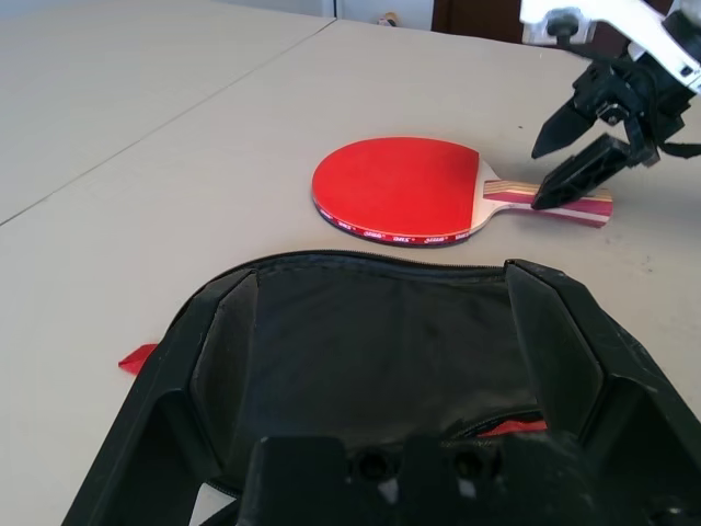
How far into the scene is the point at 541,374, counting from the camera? 4 inches
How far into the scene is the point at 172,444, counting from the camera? 3 inches
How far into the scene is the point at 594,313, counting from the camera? 3 inches
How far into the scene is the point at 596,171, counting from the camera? 12 inches
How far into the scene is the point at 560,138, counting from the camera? 14 inches
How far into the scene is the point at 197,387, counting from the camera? 3 inches
